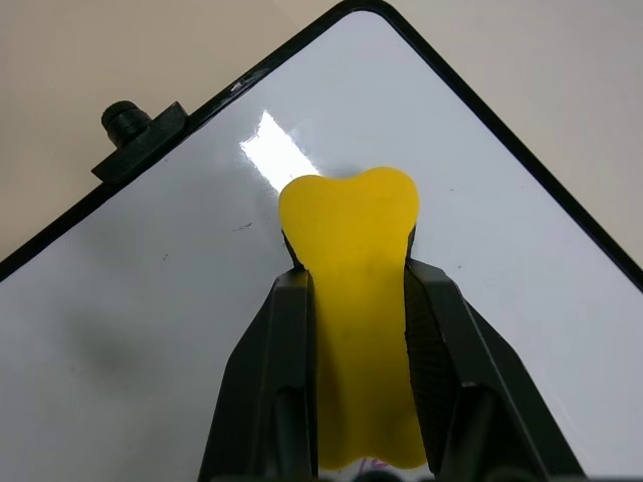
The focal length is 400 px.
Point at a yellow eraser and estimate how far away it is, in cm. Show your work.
Location: (352, 261)
Endpoints: (348, 178), (357, 461)
Apparent size = √((357 − 348)² + (461 − 178)²) = 283 px
True size ≈ 6.6 cm
Depth = focal length × true size ÷ apparent size = 400 × 6.6 ÷ 283 = 9.3 cm
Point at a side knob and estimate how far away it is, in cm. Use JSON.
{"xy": [126, 122], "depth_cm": 10.1}
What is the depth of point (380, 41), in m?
0.117
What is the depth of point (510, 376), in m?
0.063
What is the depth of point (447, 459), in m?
0.069
